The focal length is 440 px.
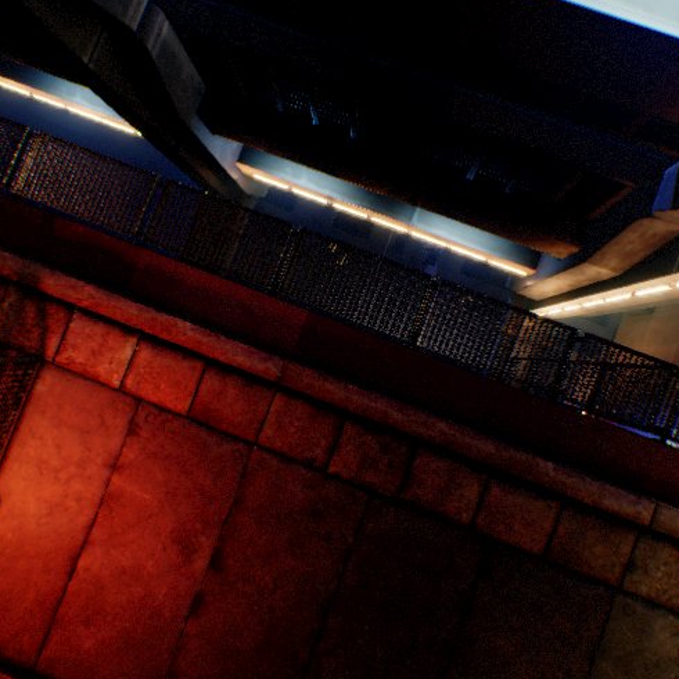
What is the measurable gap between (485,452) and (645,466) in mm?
2639

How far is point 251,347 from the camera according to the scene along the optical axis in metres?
7.14

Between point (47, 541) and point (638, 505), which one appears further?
point (47, 541)

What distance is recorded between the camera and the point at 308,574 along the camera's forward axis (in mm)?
7184

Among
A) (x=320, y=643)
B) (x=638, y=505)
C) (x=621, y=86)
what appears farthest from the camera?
(x=621, y=86)

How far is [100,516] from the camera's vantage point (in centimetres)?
755

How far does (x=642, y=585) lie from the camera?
663 centimetres

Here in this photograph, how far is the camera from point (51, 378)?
25.1 feet

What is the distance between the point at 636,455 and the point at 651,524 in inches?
39.7

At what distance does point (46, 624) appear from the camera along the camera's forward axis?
759cm

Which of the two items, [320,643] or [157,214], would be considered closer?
[320,643]

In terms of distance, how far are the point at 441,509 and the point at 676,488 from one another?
3.76m

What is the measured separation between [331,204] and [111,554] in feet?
71.9

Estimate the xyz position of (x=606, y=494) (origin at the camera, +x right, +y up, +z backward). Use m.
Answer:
(4.05, -2.33, -6.55)

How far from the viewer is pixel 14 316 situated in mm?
7692

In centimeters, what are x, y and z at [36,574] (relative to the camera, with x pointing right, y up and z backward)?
(-485, -377, -761)

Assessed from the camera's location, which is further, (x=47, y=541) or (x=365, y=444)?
(x=47, y=541)

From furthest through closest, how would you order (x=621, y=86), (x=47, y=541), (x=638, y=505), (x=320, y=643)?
(x=621, y=86) > (x=47, y=541) > (x=320, y=643) > (x=638, y=505)

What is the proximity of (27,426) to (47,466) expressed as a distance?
75 centimetres

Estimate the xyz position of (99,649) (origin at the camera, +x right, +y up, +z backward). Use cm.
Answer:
(-379, -490, -748)

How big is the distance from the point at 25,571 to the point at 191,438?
3.43 meters

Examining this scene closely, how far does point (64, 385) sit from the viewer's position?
7.62 m

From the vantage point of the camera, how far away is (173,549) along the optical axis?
7.40 meters
